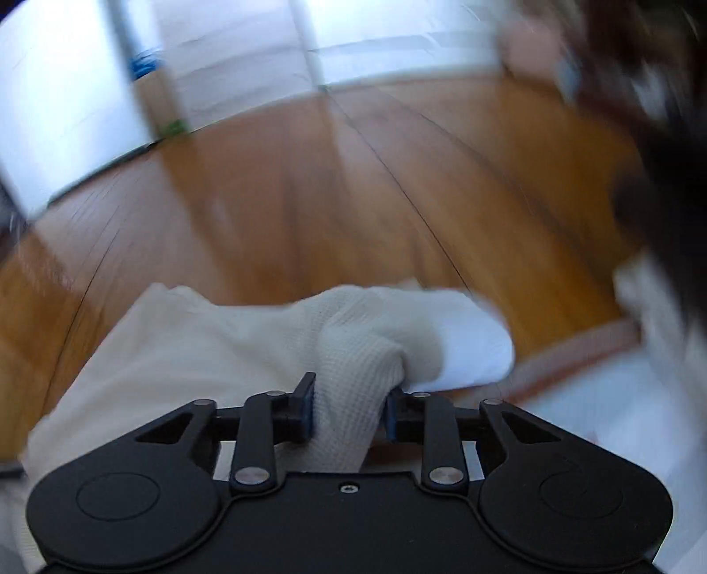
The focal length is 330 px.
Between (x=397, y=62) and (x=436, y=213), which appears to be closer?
(x=436, y=213)

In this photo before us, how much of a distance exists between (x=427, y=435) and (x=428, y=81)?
3.296 feet

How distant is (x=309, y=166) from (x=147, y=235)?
0.879 ft

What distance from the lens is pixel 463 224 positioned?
300 millimetres

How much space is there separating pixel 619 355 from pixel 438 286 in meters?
0.154

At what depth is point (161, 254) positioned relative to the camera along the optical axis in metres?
0.379

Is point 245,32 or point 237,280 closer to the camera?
point 237,280

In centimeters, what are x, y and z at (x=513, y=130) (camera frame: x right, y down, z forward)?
(28.7, -30.3, 45.3)

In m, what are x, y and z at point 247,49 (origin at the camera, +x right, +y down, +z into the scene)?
(-0.279, -0.733, 0.697)

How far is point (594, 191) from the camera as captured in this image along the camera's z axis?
0.994ft

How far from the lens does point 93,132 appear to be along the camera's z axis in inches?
31.68

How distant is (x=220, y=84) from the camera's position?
0.755m

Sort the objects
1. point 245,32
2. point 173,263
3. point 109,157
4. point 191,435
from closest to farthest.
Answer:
1. point 191,435
2. point 173,263
3. point 245,32
4. point 109,157

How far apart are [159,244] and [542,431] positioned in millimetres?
465

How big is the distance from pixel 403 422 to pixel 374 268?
0.202m

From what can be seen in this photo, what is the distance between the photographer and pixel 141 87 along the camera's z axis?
0.747m

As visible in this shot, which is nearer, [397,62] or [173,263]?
[173,263]

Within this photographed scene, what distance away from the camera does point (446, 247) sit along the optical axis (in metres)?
0.282

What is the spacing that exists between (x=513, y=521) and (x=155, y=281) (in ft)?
1.291

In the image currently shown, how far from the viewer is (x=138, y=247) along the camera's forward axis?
410 millimetres

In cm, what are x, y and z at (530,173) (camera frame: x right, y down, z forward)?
(23.4, -17.0, 34.8)

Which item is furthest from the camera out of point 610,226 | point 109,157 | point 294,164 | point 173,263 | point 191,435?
point 109,157

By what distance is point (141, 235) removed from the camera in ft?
1.439
